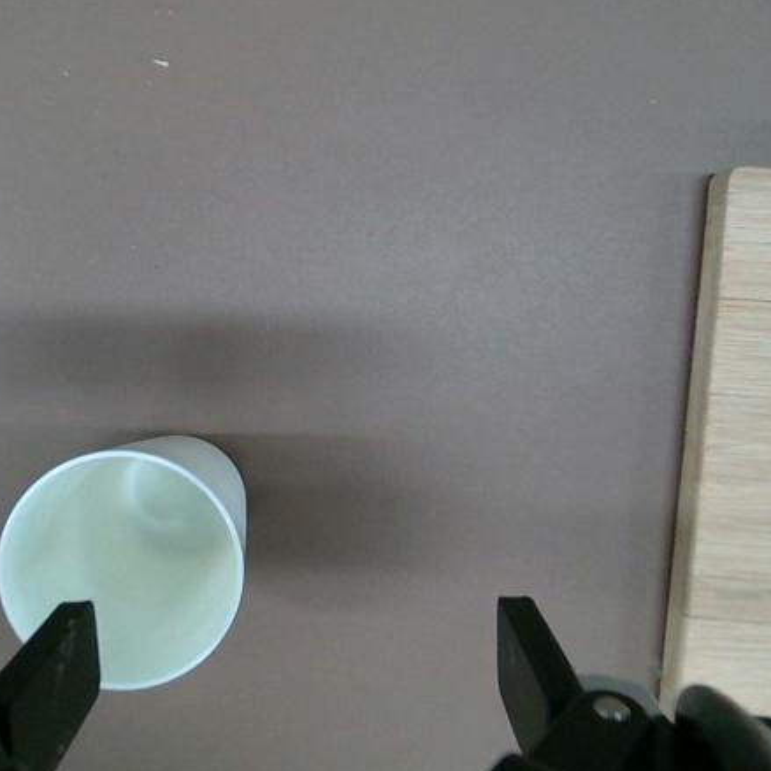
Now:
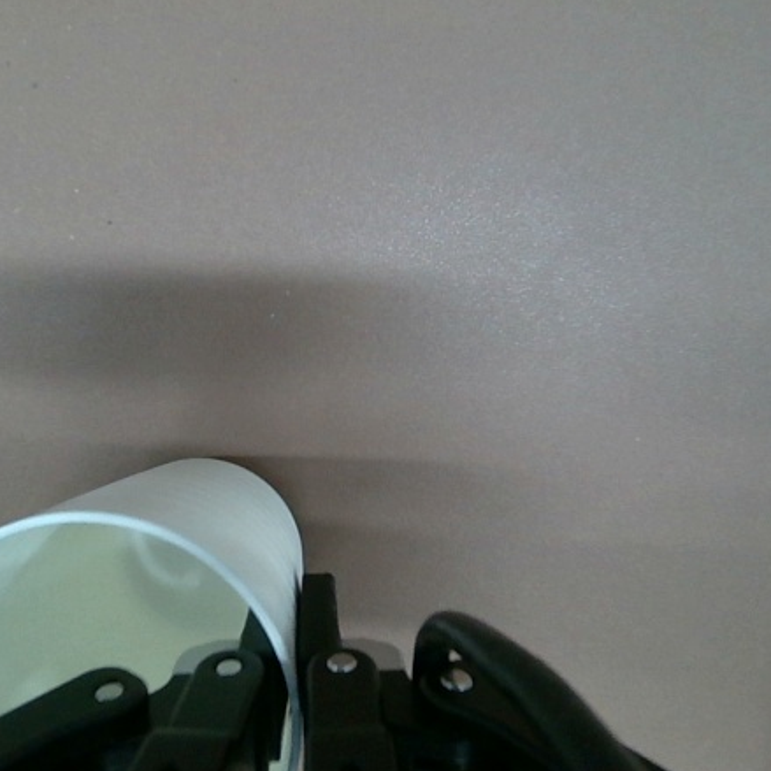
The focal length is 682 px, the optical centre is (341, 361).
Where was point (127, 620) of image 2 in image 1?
[171, 542]
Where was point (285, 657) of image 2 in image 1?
on the gripper
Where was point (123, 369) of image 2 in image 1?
[167, 367]
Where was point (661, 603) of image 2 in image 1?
[541, 518]
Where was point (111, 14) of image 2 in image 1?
[155, 129]
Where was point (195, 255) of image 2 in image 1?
[215, 288]
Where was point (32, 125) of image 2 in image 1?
[102, 203]
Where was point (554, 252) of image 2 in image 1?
[456, 279]
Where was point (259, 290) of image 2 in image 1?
[258, 310]
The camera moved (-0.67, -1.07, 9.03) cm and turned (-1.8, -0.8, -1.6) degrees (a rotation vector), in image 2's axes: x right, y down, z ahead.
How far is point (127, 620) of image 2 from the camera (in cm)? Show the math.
Same point in image 1: (171, 542)
Lens distortion: small
Corrected for the turn = (171, 542) rotated by (1.8, 0.8, 1.6) degrees = (178, 514)
Disparity in y = 514 - 620 = -106 px
Pixels from centre = 514 - 361 = 153 px
Depth = (focal length * move down - pixels from centre * move ahead) / disparity = (682 * (-1.07) - 153 * 9.03) / (-106) = (-729.74 - 1381.59) / (-106) = -2111.33 / (-106) = 19.9 cm
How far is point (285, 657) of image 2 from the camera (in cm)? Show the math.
Same point in image 1: it moves with the camera, so can't triangulate
Depth by eye ~ 12.7 cm
